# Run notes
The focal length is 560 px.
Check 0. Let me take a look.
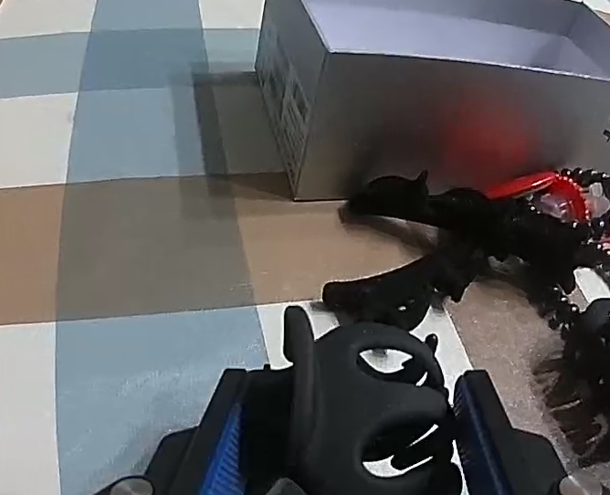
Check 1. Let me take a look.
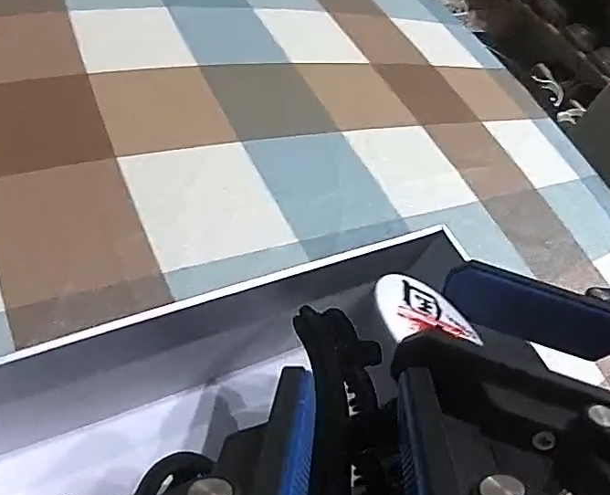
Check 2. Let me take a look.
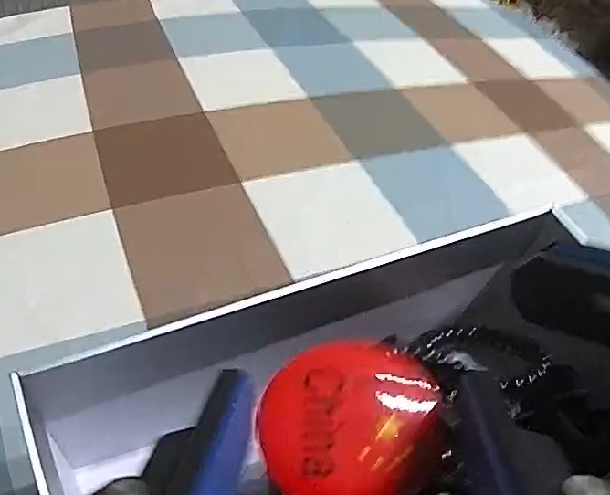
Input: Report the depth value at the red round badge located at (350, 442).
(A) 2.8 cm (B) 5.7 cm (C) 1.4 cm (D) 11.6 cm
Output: (D)
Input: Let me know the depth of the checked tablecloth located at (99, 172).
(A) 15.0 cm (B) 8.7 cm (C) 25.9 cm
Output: (C)
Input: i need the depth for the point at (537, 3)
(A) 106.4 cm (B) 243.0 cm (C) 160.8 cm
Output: (C)
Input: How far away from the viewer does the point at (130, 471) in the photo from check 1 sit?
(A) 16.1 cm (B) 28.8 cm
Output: (A)
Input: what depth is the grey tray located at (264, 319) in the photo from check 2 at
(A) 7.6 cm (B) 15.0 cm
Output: (B)
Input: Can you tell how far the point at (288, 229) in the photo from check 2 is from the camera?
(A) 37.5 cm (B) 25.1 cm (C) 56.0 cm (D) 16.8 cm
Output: (B)
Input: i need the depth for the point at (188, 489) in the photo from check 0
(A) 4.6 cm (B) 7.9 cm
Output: (B)
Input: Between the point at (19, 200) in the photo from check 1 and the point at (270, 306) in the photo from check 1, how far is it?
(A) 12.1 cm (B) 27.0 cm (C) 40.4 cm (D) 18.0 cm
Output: (A)
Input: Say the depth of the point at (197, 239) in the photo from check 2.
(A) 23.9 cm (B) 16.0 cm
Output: (A)
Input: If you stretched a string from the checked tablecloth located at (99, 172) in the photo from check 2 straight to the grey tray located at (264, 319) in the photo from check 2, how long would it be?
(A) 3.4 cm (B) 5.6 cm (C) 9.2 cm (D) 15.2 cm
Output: (D)
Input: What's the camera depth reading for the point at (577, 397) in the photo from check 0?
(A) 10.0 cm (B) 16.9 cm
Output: (B)
